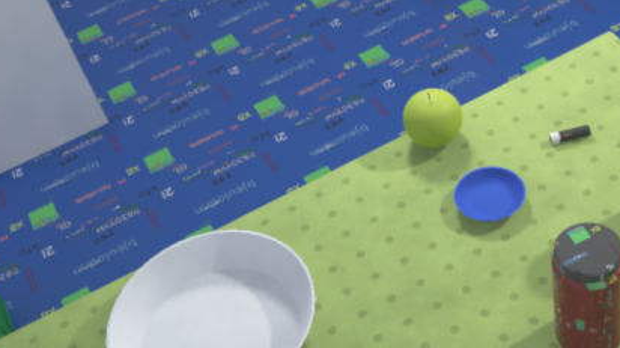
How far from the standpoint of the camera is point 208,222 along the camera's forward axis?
2.486m

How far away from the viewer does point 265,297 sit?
1186 millimetres

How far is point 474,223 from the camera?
1198 mm

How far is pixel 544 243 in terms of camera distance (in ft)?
3.795

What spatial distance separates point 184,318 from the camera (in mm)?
1191

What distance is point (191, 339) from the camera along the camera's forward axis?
1.168 metres

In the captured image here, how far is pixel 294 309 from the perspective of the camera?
3.823ft

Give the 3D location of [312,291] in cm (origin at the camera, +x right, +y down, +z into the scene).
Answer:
(0.3, 13.1, 112.6)

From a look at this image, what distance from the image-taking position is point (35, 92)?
265.4cm

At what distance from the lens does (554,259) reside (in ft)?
3.179
